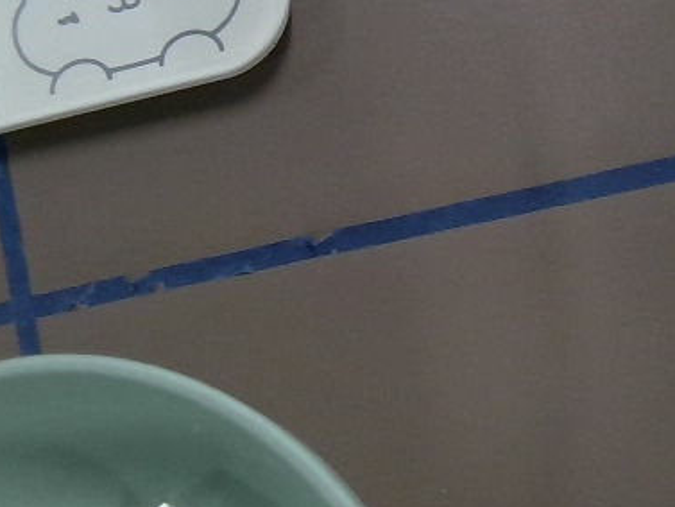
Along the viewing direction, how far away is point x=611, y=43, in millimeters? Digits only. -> 324
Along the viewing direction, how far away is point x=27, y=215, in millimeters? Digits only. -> 365
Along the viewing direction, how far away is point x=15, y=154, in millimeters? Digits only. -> 367
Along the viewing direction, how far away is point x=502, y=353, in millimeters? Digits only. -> 327
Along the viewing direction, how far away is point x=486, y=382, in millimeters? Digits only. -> 328
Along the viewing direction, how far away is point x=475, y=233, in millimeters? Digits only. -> 331
